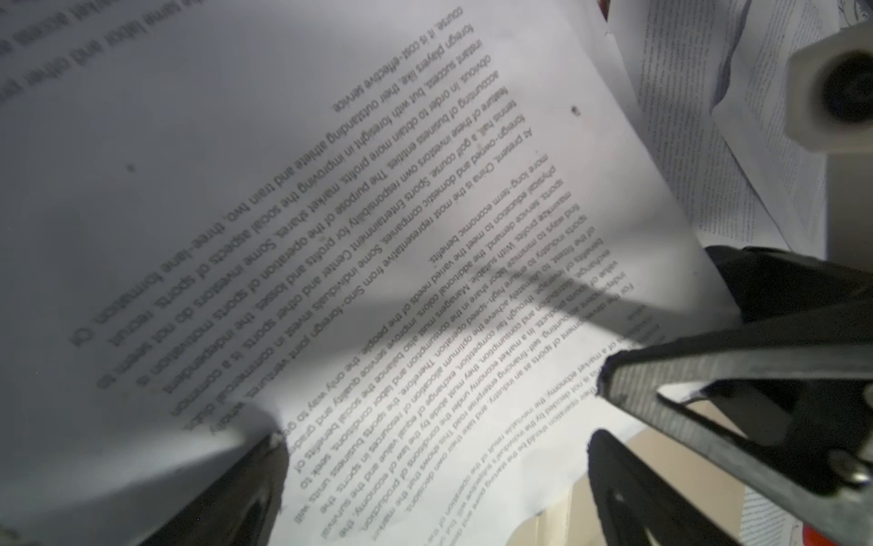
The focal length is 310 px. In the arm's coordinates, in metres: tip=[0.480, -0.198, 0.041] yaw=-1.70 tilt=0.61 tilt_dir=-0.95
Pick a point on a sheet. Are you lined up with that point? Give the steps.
Sheet: at (343, 232)
Spot straight below the gripper: (405, 415)
Gap right in the picture ≈ -0.021 m
Gap up in the picture ≈ 0.063 m
Picture right, in the arm's axes = (cos(yaw), sin(yaw)) = (cos(-1.70), sin(-1.70)) = (-0.129, -0.992)
Picture up, in the arm's axes = (-sin(yaw), cos(yaw)) = (0.992, -0.129)
Move = gap right × picture right + gap up × picture up = -0.021 × (-0.129, -0.992) + 0.063 × (0.992, -0.129) = (0.065, 0.013) m
New position = tip + move = (0.480, -0.198) + (0.065, 0.013) = (0.545, -0.185) m
Length of the move = √(0.065² + 0.013²) = 0.066 m
Lined up (within 0.02 m)? 0.066 ≥ 0.02, so no
